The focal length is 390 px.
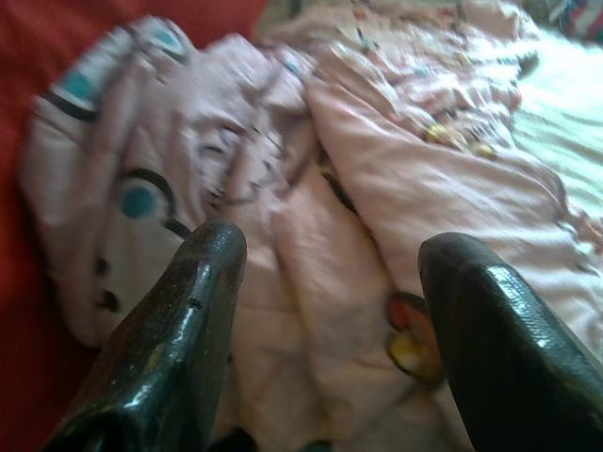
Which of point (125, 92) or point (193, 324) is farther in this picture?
point (125, 92)

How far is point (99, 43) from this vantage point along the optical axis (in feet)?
1.15

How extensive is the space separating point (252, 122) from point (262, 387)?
0.25m

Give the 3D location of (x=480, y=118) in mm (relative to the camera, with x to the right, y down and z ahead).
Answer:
(195, -118, 413)

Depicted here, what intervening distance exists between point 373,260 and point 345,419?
0.14 meters

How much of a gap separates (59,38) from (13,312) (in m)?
0.22

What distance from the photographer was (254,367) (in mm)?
322

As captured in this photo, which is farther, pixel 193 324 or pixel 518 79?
pixel 518 79

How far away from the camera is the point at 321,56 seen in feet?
1.48

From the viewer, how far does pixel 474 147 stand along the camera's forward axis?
36.4cm

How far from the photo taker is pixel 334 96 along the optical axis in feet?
1.31

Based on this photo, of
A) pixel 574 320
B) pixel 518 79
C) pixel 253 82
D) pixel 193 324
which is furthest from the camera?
pixel 518 79

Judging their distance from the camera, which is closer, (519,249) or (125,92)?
(519,249)

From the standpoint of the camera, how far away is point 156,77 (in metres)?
0.35

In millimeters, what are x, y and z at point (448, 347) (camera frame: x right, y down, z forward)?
(33, 27, 85)

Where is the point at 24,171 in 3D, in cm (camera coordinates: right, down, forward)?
(-21.8, -4.3, 29.8)

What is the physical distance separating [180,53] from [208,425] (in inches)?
15.51

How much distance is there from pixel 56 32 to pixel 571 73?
38.52 inches

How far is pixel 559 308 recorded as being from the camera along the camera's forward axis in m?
0.27

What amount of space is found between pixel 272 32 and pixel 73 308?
745mm

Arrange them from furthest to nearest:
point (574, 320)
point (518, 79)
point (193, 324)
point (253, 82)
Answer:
1. point (518, 79)
2. point (253, 82)
3. point (574, 320)
4. point (193, 324)

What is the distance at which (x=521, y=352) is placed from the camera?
0.06 metres

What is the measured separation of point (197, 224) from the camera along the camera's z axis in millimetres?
325
